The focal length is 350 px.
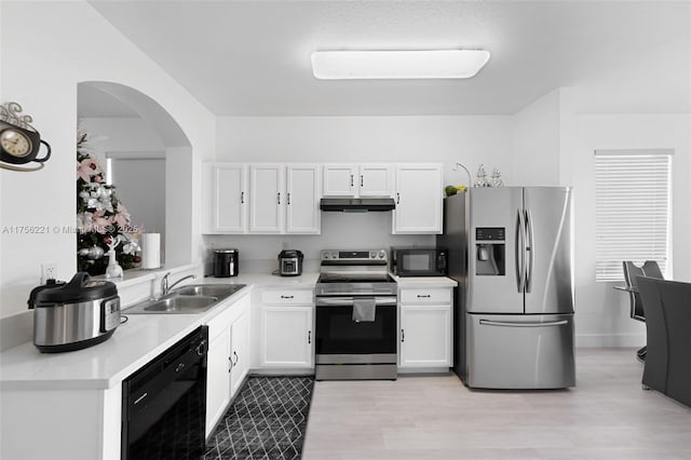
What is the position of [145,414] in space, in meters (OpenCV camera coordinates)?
(-0.81, 0.75, 1.43)

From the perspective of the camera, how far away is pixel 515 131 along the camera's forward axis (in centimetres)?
397

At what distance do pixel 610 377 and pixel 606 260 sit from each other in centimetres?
148

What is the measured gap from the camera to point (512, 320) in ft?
9.71

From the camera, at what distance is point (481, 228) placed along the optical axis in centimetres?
301

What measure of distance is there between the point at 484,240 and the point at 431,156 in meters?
1.37

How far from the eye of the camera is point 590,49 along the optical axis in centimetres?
250

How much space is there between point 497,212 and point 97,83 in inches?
118

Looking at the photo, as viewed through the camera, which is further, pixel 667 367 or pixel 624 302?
pixel 624 302

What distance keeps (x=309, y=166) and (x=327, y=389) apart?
211 cm

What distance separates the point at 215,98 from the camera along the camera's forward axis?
11.3ft

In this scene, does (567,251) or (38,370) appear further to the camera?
(567,251)

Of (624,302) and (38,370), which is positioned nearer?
(38,370)

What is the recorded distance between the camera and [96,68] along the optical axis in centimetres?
204

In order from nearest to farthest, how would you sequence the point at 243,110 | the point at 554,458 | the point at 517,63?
the point at 554,458 → the point at 517,63 → the point at 243,110

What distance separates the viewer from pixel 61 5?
1764mm

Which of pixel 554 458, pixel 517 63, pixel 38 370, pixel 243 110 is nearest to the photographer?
pixel 38 370

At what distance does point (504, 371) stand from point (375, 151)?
252 centimetres

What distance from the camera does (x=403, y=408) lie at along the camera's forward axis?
270cm

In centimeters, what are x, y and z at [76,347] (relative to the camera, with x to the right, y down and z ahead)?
(-110, 48, 144)

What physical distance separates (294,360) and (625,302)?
380cm

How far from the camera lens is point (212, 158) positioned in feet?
12.8

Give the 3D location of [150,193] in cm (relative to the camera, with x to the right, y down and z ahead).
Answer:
(-224, -42, 405)
